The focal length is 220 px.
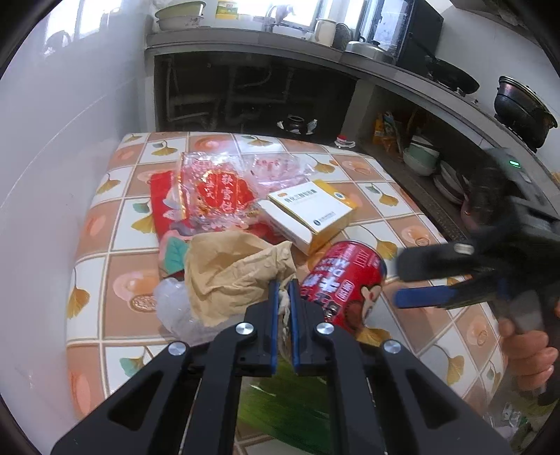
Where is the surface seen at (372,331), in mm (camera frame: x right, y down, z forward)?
(97, 100, 194)

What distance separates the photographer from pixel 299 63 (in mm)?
922

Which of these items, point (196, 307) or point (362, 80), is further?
point (362, 80)

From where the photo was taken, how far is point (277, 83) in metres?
1.083

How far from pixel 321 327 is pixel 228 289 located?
0.165 feet

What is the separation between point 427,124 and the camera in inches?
38.46

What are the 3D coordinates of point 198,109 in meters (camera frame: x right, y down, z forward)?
(-0.530, -0.831, 1.160)

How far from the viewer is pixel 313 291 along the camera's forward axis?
0.148 meters

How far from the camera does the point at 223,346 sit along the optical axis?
0.211 ft

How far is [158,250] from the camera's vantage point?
20.7cm

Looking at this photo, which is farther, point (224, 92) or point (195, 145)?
point (224, 92)

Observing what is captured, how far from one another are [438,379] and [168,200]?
0.302 m

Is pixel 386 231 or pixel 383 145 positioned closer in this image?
pixel 386 231

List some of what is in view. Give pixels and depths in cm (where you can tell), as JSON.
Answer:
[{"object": "red milk can", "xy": [345, 280], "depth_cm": 15.0}, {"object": "yellow-and-white box", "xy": [310, 213], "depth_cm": 22.7}, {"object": "red label", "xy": [217, 188], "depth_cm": 26.1}, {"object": "crumpled brown paper", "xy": [231, 270]}, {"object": "white wall", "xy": [53, 174]}, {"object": "tiled table", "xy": [123, 280], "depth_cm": 16.9}]

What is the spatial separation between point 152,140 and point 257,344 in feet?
1.550

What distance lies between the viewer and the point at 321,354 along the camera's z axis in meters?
0.067

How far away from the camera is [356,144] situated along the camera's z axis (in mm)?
1001

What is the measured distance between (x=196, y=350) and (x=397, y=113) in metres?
1.292
